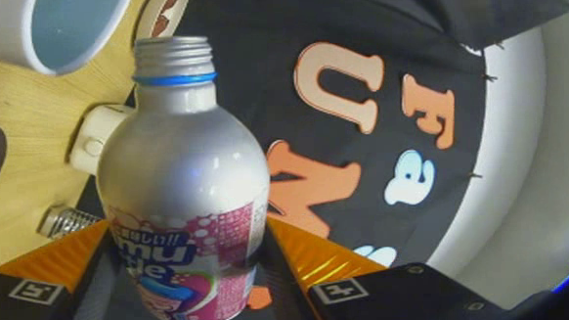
Q: What is the depth value of the spot at <240, 23> (cm)? A rough figure will do. Just the number.
A: 84
Q: What's the camera's distance to the spot at <99, 41> (cm)? A rough figure will do. Just the number.
A: 11
Q: In terms of depth, which comes first from the camera: the spot at <228, 245> or the spot at <18, 169>?
A: spot at <228, 245>
Q: Does the spot at <102, 19> sit beyond the 20 centimetres mark from the camera? Return a boolean.
A: false
